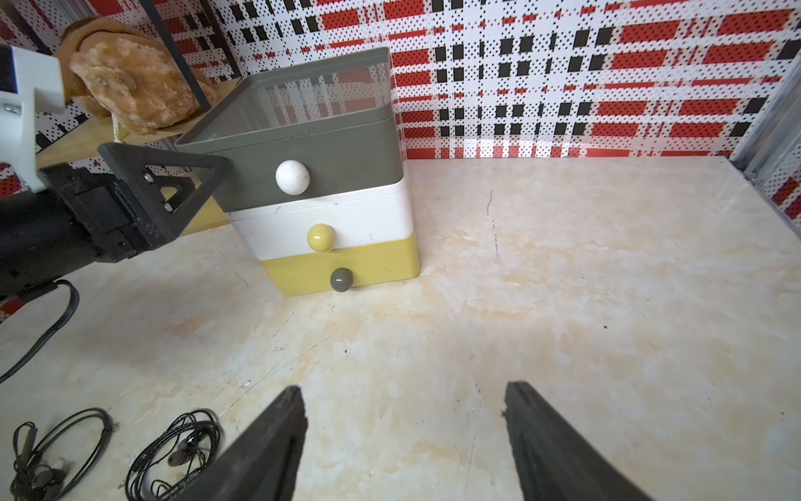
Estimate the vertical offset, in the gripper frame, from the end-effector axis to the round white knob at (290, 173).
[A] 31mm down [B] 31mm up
B
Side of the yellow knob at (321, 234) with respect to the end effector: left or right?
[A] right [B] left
B
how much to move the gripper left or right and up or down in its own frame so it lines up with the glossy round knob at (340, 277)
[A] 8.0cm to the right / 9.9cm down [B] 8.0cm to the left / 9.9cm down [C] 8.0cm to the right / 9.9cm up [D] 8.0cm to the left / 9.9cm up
B
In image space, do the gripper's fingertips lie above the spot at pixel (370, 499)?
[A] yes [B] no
A
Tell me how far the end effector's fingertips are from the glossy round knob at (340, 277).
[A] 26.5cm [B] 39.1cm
A
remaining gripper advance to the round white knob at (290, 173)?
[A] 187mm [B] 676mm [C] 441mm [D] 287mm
A
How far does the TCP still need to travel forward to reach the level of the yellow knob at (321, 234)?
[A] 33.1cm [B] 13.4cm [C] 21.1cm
C
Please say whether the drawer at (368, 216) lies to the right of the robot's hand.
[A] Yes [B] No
B
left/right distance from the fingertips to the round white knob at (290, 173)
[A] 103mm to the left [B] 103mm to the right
A
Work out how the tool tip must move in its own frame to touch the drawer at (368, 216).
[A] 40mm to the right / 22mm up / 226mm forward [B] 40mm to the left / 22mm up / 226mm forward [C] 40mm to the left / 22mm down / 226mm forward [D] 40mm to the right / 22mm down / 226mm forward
C
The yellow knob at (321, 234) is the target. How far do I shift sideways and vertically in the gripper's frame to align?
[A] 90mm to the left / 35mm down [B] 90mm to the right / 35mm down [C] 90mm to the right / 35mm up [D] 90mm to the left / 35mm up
A
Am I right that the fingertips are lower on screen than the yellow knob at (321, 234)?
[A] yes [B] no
A
